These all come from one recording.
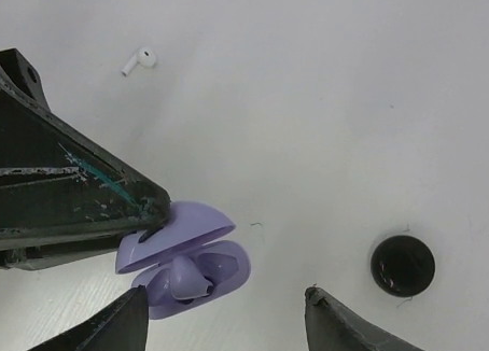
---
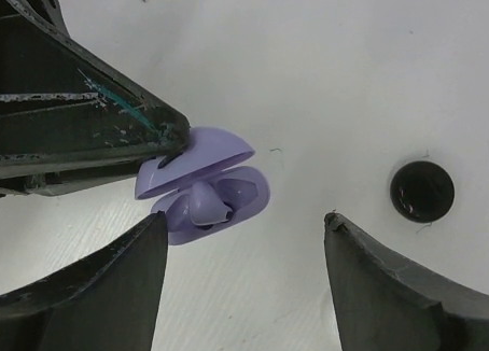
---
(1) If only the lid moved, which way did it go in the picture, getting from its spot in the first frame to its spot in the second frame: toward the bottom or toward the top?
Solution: toward the top
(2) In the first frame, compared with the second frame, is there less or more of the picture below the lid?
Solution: less
